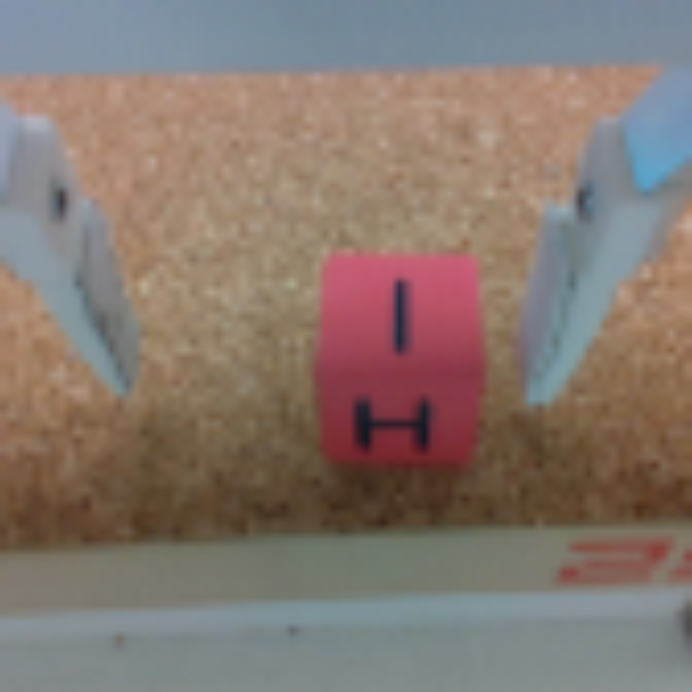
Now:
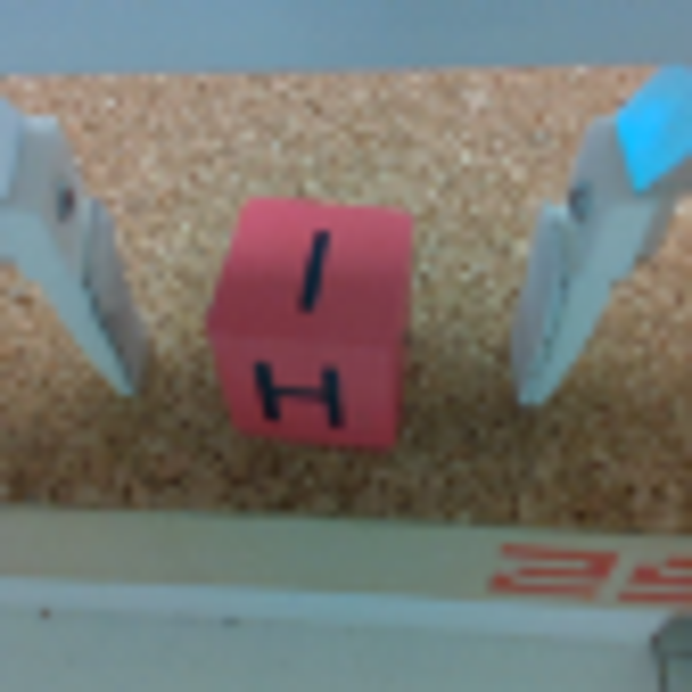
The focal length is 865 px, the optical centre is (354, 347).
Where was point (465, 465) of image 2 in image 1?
[536, 474]
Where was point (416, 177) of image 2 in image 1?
[446, 216]
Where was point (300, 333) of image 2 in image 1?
[398, 373]
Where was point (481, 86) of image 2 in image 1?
[491, 126]
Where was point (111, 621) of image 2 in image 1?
[181, 645]
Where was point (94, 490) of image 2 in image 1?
[209, 525]
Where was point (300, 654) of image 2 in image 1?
[362, 658]
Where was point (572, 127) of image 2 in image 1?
[578, 160]
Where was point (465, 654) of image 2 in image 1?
[512, 643]
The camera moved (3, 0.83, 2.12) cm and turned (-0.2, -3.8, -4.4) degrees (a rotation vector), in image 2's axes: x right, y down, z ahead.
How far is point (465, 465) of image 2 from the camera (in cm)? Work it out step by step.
Match in image 1: (536, 474)
Lens distortion: small
Corrected for the turn = (536, 474) rotated by (0.2, 3.8, 4.4) degrees = (586, 489)
Disparity in x = 586 - 465 = 121 px
Pixels from centre = 586 - 354 = 232 px
Depth = (focal length * move right - pixels from centre * move ahead) / disparity = (865 * 3 - 232 * 2.12) / 121 = (2595 - 491.84) / 121 = 2103.16 / 121 = 17.4 cm
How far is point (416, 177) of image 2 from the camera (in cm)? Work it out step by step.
Match in image 1: (446, 216)
Lens distortion: small
Corrected for the turn = (446, 216) rotated by (0.2, 3.8, 4.4) degrees = (515, 221)
Disparity in x = 515 - 416 = 99 px
Pixels from centre = 515 - 354 = 161 px
Depth = (focal length * move right - pixels from centre * move ahead) / disparity = (865 * 3 - 161 * 2.12) / 99 = (2595 - 341.32) / 99 = 2253.68 / 99 = 22.8 cm
